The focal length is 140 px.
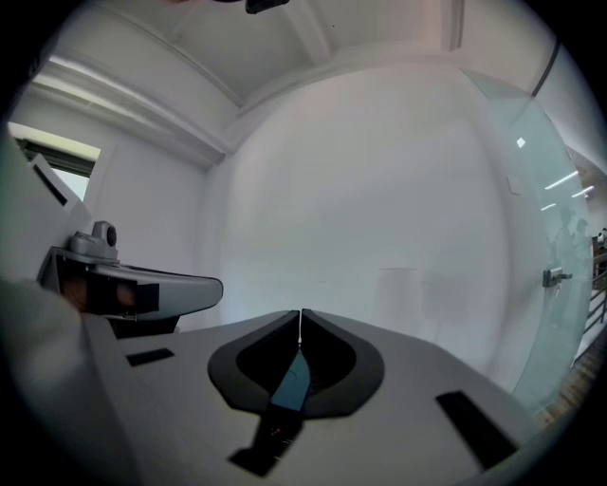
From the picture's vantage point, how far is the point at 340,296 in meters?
0.599

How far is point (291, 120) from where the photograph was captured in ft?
2.768

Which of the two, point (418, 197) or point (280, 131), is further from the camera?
point (280, 131)

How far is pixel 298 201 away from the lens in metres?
0.740

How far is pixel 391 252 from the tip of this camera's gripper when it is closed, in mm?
558

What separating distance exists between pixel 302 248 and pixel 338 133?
672 mm

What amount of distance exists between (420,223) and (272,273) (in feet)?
2.451

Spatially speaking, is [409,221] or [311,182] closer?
[409,221]

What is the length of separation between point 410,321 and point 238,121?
6.888 ft

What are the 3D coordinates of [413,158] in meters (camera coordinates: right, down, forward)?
(0.507, -0.385, 0.510)

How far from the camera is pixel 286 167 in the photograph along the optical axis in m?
0.801

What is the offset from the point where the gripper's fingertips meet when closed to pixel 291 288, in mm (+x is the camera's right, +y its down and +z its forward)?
(-57, 185, 597)

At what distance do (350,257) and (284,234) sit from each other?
36.0 cm

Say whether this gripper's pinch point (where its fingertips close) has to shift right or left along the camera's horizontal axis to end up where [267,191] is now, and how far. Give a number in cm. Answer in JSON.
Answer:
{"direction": "left", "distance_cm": 21.7}

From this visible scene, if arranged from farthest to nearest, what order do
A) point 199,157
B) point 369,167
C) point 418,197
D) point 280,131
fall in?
point 199,157
point 280,131
point 369,167
point 418,197

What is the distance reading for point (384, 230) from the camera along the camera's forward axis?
55.0 cm

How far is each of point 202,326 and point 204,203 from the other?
3.817 ft

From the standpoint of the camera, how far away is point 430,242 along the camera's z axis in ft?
1.530

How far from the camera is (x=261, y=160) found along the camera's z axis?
35.82 inches

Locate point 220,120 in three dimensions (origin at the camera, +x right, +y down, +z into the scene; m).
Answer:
(-1.040, -1.508, 1.309)

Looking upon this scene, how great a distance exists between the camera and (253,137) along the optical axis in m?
0.999

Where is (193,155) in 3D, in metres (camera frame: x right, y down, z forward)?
(-1.078, -0.842, 1.069)

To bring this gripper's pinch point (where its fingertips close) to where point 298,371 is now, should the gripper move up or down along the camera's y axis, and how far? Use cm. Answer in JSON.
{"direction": "down", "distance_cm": 32.6}

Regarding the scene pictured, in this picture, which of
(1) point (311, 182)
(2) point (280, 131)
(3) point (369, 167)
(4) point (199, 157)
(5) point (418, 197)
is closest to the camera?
(5) point (418, 197)

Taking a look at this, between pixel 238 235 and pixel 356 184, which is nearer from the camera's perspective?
pixel 356 184

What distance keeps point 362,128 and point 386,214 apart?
1.638ft

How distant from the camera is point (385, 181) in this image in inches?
22.17
